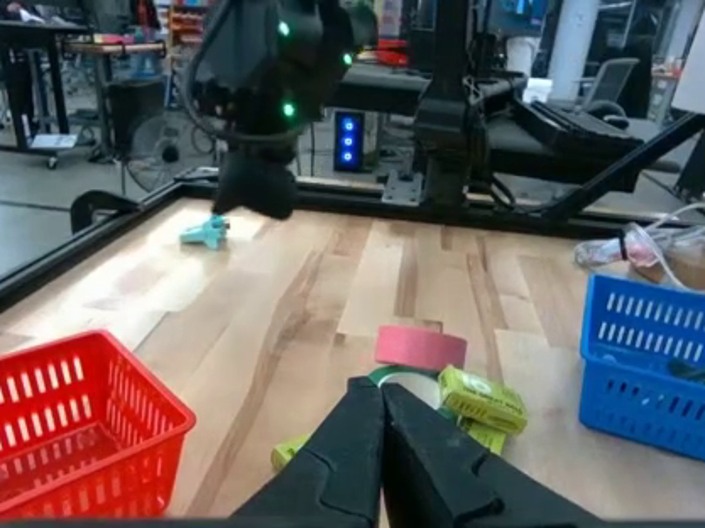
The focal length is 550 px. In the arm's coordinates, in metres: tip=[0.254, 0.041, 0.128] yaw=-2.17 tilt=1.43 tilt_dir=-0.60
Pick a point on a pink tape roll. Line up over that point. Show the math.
Pink tape roll: at (416, 347)
Going straight down, the gripper lands: below the image
Offset right in the image ≈ 0.050 m
Offset up in the image ≈ 0.206 m
Image right, in the arm's axes = (cos(yaw), sin(yaw)) = (cos(-2.17), sin(-2.17)) = (-0.564, -0.826)
Image up, in the arm's axes = (-sin(yaw), cos(yaw)) = (0.826, -0.564)
Move = offset right × image right + offset up × image up = 0.050 × (-0.564, -0.826) + 0.206 × (0.826, -0.564) = (0.142, -0.157) m
New position = tip + move = (0.254, 0.041) + (0.142, -0.157) = (0.396, -0.116) m
Length of the move = √(0.142² + (-0.157)²) = 0.212 m
Already lined up (within 0.02 m)? 0.212 ≥ 0.02, so no
